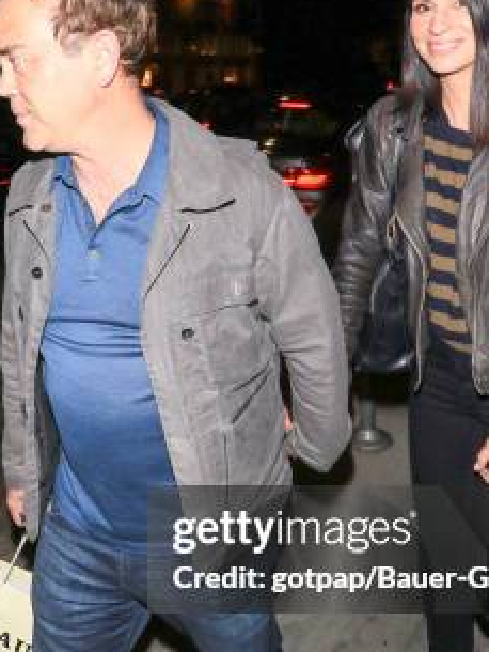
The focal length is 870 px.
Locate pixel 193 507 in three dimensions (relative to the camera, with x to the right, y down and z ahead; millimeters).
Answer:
(-110, 384, 1842)

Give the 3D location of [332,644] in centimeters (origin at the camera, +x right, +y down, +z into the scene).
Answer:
(31, 115, 318)

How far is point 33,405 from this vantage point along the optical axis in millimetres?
2053

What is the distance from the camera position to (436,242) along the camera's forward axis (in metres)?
2.24

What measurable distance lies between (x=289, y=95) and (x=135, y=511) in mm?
9877

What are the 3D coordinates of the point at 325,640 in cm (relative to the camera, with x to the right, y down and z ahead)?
(29, 114, 320)

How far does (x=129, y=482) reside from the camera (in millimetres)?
1874

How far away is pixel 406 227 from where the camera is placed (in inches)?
89.2

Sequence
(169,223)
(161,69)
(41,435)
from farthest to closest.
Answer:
(161,69) > (41,435) > (169,223)

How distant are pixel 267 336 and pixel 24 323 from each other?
0.54m

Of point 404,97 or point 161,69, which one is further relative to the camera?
point 161,69

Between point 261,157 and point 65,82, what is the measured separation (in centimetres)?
46

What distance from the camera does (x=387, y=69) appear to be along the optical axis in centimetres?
2714

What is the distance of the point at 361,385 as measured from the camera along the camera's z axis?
5031mm

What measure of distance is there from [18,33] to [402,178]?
1.06 metres

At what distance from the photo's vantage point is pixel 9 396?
83.7 inches

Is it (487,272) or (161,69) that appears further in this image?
(161,69)

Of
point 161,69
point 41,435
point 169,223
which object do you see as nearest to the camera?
point 169,223

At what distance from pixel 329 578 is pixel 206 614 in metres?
1.80

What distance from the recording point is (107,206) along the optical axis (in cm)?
184

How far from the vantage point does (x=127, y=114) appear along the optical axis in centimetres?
179

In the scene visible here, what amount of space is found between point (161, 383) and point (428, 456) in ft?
3.20

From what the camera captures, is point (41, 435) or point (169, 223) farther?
point (41, 435)
